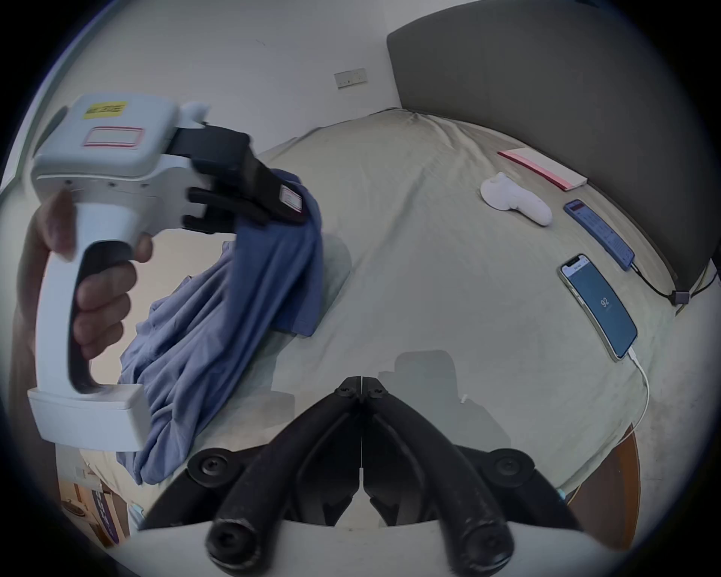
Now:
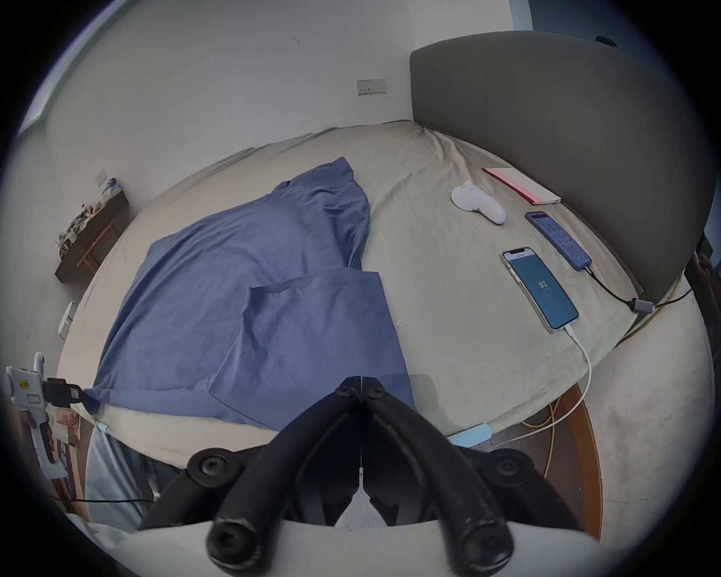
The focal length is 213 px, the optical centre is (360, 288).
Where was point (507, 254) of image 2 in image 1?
[564, 267]
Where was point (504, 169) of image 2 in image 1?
[520, 150]
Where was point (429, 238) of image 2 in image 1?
[474, 260]
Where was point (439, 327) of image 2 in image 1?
[512, 394]
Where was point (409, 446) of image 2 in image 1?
on the gripper
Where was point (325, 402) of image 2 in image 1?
on the gripper
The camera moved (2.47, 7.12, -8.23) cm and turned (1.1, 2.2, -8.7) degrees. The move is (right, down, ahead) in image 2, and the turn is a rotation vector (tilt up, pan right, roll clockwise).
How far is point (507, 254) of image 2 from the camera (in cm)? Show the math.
Same point in image 1: (564, 267)
Lens distortion: too large to triangulate
Depth ≈ 28.2 cm
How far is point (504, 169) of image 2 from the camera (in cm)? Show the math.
Same point in image 1: (520, 150)
Lens distortion: too large to triangulate
Depth ≈ 50.2 cm
